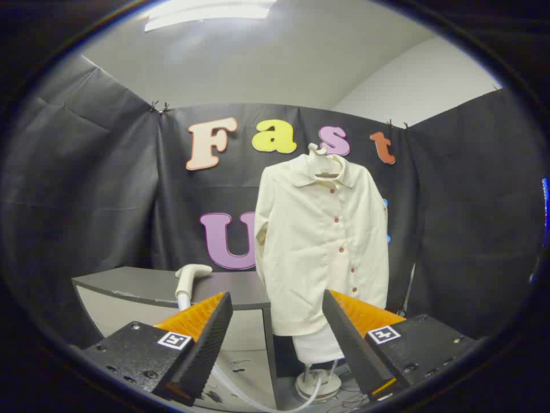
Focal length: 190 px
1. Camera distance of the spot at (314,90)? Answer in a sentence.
In camera coordinates, the spot at (314,90) has a depth of 1865 millimeters.
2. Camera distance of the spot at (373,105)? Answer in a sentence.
In camera coordinates, the spot at (373,105) has a depth of 1501 millimeters.
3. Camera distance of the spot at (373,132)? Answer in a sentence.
In camera coordinates, the spot at (373,132) has a depth of 1090 millimeters.
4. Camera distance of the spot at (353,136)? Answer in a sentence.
In camera coordinates, the spot at (353,136) has a depth of 1047 millimeters.
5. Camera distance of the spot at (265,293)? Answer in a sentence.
In camera coordinates, the spot at (265,293) has a depth of 394 millimeters.
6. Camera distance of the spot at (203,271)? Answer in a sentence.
In camera coordinates, the spot at (203,271) has a depth of 480 millimeters.
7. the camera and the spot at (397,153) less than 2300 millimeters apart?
Yes
